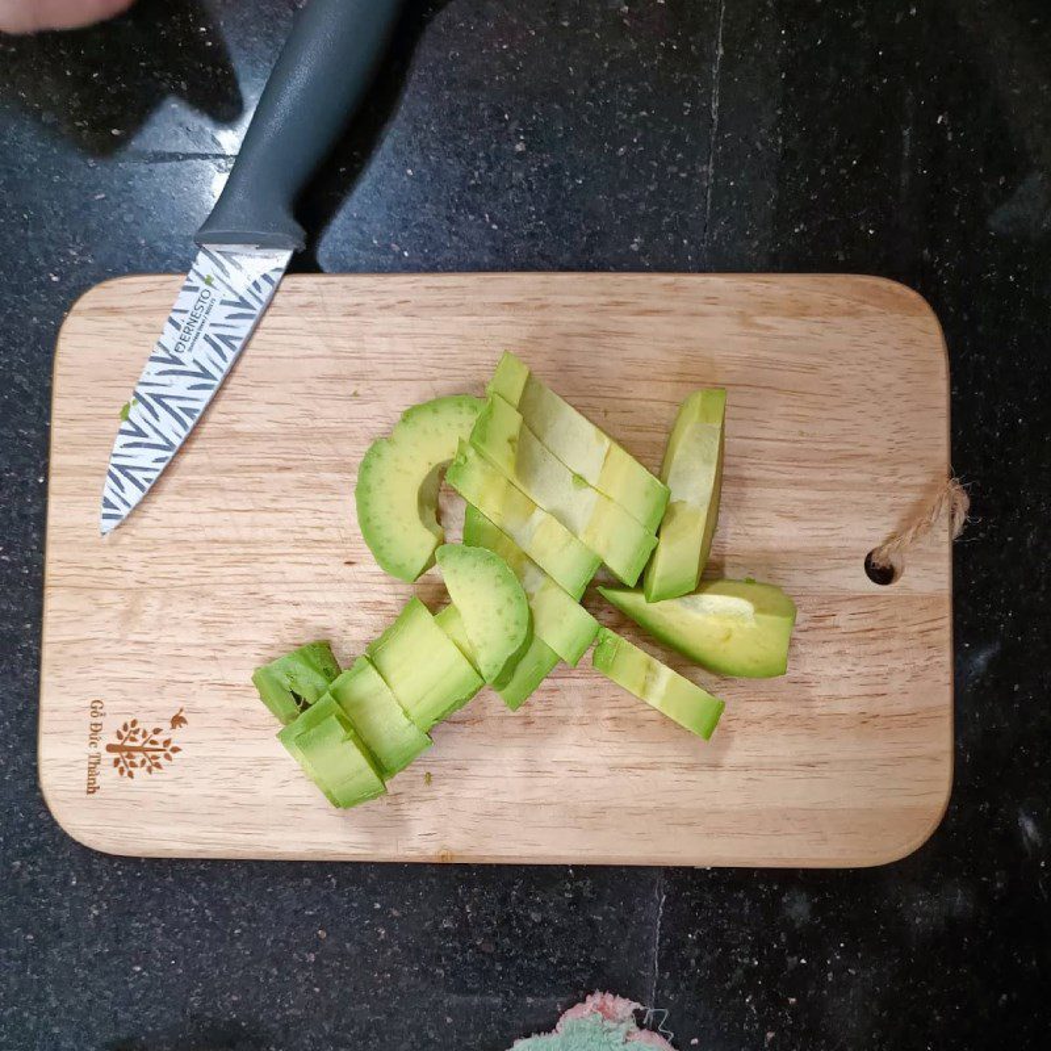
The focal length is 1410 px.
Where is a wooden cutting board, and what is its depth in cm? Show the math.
Position in the image: (578, 733)
Edges: (46, 595), (946, 562)
Size in the image = √((946 - 46)² + (595 - 562)²) = 901 px
Real size ≈ 26.4 cm
Depth = focal length × real size / size in the image = 1410 × 26.4 / 901 = 41.3 cm
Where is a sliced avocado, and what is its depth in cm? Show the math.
Position in the image: (689, 495)
Edges: (670, 598), (710, 390)
Size in the image = √((710 - 670)² + (598 - 390)²) = 212 px
Real size ≈ 5.9 cm
Depth = focal length × real size / size in the image = 1410 × 5.9 / 212 = 39.2 cm
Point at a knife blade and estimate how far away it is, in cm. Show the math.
Position in the image: (187, 365)
Edges: (100, 528), (252, 250)
Size in the image = √((252 - 100)² + (528 - 250)²) = 317 px
Real size ≈ 9.2 cm
Depth = focal length × real size / size in the image = 1410 × 9.2 / 317 = 40.9 cm
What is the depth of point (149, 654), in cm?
41.5
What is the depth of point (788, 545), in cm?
41.3
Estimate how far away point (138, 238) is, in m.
0.438
